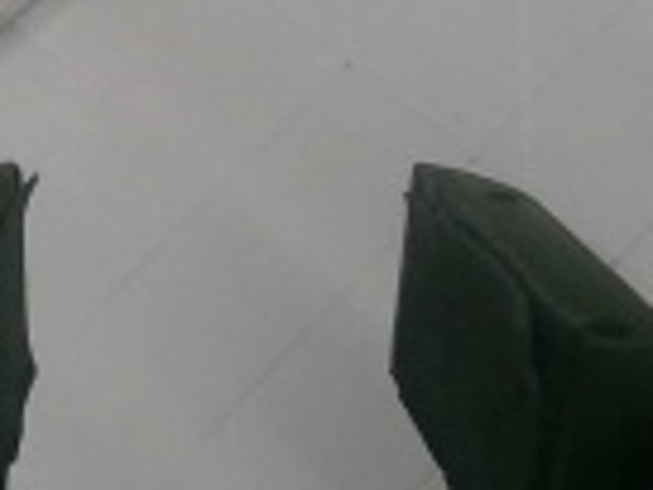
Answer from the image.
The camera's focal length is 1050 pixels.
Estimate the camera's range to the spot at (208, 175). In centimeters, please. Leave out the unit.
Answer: 19.7
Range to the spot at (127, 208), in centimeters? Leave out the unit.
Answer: 19.4
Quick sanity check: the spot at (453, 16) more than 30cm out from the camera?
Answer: No.
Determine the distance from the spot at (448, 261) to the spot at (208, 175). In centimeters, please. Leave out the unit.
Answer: 10.5
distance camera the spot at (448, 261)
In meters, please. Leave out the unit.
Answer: 0.098
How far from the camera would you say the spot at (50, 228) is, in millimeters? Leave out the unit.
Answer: 192
